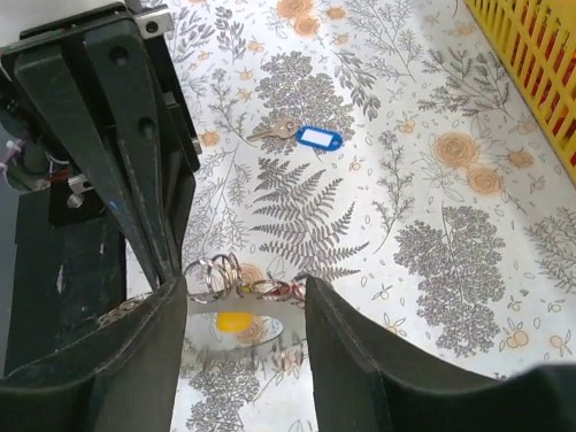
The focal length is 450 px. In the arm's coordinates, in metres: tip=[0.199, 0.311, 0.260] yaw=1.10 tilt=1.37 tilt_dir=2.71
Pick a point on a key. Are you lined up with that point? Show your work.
Key: pixel (285, 129)
Going straight down, the gripper lands at: (312, 395)
Offset right in the image ≈ -0.010 m
Offset up in the image ≈ 0.266 m
Image right, in the arm's axes = (cos(yaw), sin(yaw)) = (cos(1.10), sin(1.10)) = (0.454, 0.891)
Image up, in the arm's axes = (-sin(yaw), cos(yaw)) = (-0.891, 0.454)
Move = offset right × image right + offset up × image up = -0.010 × (0.454, 0.891) + 0.266 × (-0.891, 0.454) = (-0.242, 0.112) m
Target = tip + move = (0.199, 0.311) + (-0.242, 0.112) = (-0.043, 0.423) m
Length of the move = √((-0.242)² + 0.112²) = 0.267 m
Lined up (within 0.02 m)? 0.267 ≥ 0.02, so no
